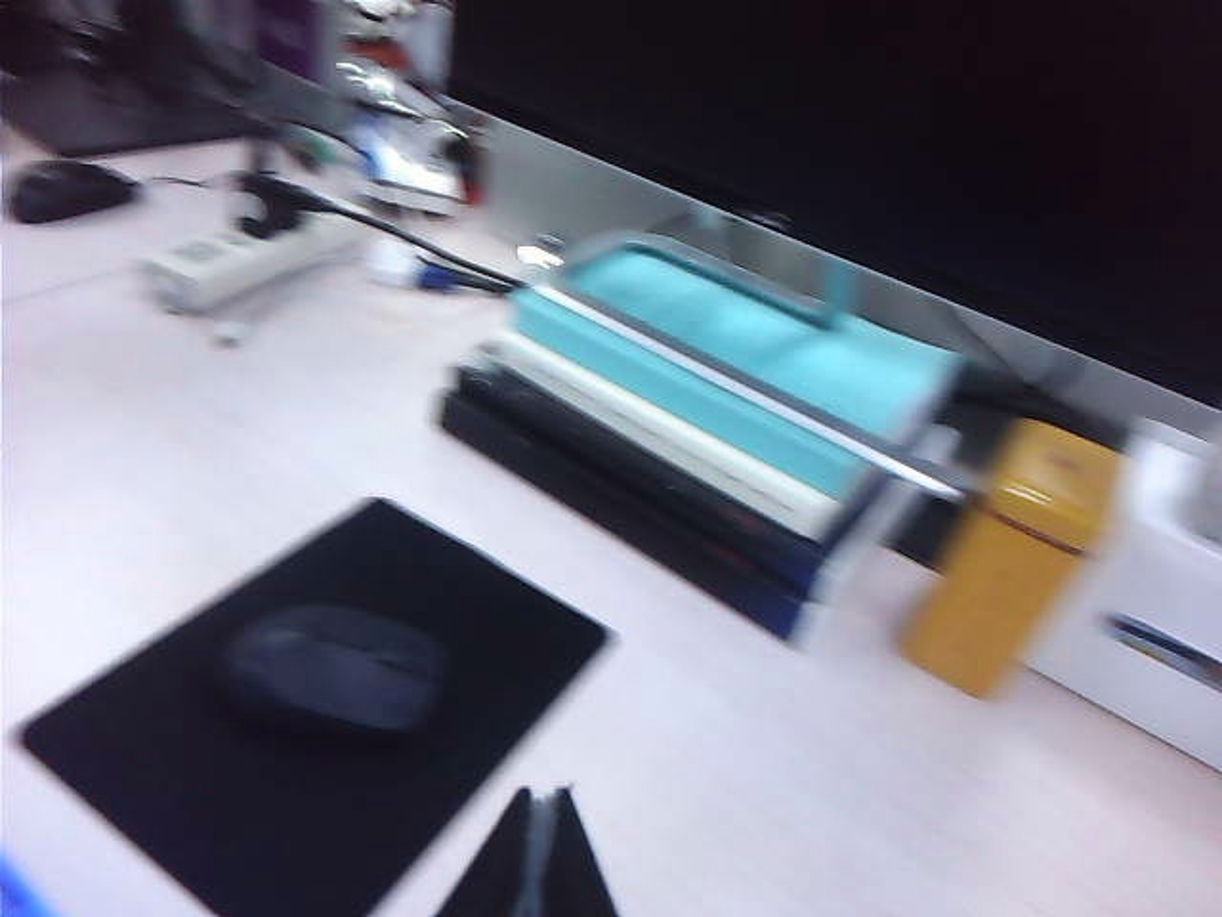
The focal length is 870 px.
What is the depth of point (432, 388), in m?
0.644
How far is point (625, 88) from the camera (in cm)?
53.7
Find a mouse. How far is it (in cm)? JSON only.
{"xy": [329, 669], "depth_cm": 39.5}
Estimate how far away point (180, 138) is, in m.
0.918
